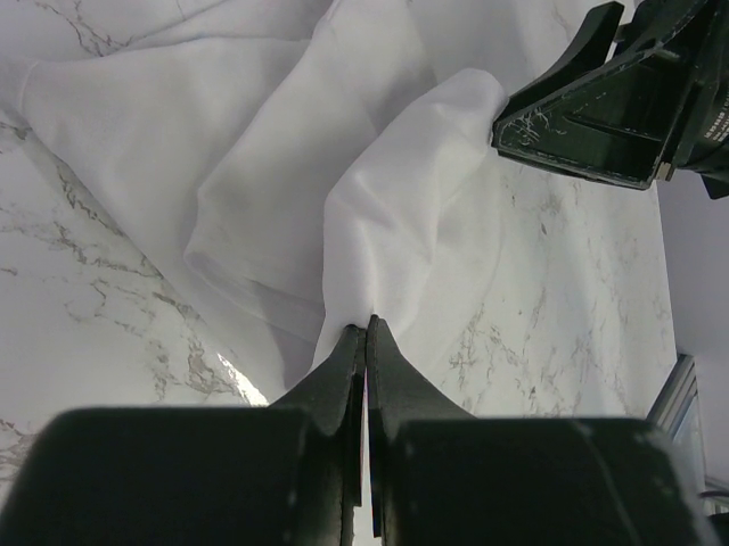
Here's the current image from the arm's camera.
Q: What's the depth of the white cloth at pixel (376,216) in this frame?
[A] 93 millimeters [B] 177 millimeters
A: [B] 177 millimeters
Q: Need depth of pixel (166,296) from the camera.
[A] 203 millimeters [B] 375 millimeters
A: [A] 203 millimeters
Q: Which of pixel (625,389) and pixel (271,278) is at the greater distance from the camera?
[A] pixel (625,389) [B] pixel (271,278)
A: [A] pixel (625,389)
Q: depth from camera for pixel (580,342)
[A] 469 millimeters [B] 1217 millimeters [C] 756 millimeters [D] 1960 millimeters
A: [A] 469 millimeters
